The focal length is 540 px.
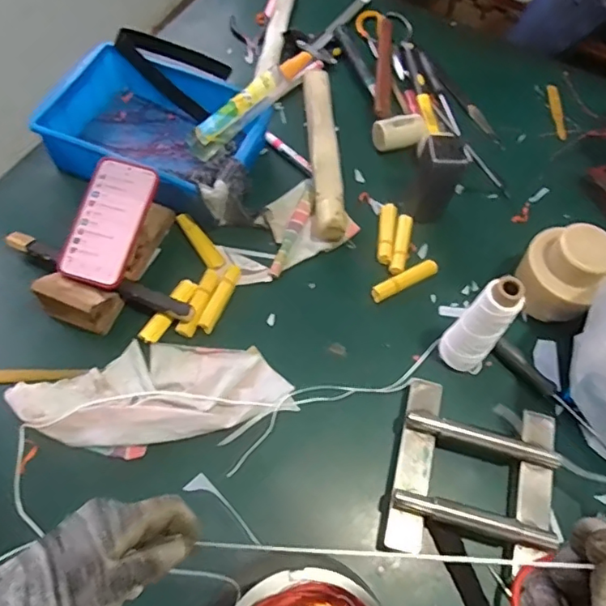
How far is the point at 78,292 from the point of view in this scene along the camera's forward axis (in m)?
0.653

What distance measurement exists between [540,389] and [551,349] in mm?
60

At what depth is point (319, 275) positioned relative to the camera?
2.474 ft

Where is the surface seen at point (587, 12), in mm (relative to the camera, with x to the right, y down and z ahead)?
(678, -692, 1296)

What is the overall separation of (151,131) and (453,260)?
500 mm

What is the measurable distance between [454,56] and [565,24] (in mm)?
332

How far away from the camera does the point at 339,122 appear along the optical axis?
902 millimetres

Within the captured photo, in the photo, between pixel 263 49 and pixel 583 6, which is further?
pixel 583 6

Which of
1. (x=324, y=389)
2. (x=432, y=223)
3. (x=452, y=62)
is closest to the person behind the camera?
(x=324, y=389)

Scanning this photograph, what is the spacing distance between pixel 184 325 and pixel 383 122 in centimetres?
43.5

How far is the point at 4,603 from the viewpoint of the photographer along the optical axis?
302 millimetres

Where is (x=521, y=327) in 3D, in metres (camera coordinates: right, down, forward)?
(0.298, 0.034, 0.742)

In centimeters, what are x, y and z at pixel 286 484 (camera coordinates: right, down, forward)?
(-1.9, 20.8, 62.5)

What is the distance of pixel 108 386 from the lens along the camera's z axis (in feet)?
2.108

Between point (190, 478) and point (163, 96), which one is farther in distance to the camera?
point (163, 96)

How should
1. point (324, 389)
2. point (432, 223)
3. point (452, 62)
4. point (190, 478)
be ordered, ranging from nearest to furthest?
point (190, 478) < point (324, 389) < point (432, 223) < point (452, 62)

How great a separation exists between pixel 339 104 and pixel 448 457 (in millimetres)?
598

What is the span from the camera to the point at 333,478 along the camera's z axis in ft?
2.054

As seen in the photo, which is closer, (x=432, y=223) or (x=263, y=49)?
(x=432, y=223)

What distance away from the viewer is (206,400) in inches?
25.28

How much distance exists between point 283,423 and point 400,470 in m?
0.145

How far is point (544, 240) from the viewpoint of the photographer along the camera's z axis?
2.280ft

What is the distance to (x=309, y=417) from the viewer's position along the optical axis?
0.659 m
